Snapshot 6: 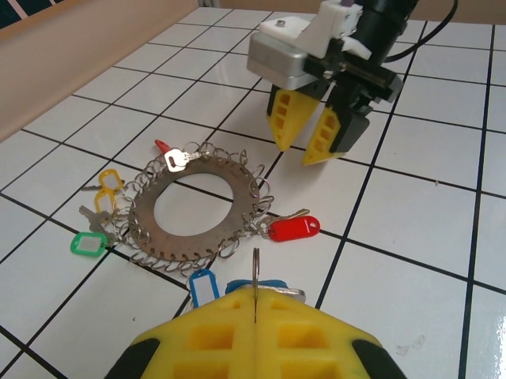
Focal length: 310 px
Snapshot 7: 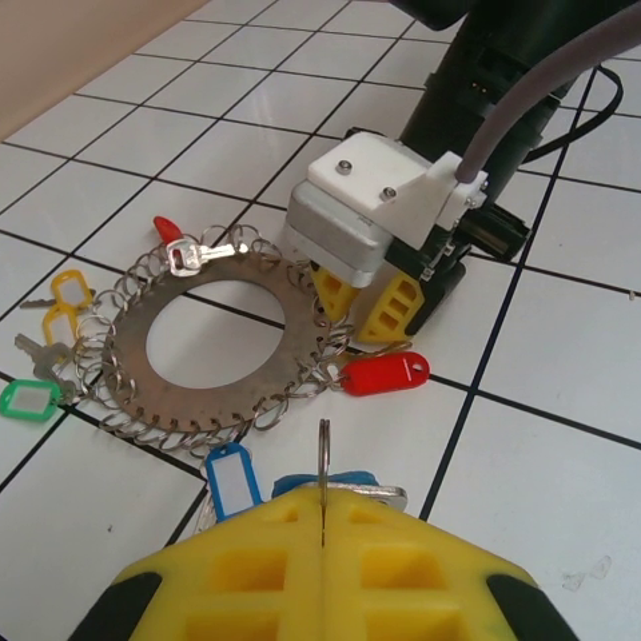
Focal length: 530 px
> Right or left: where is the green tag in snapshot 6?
Left
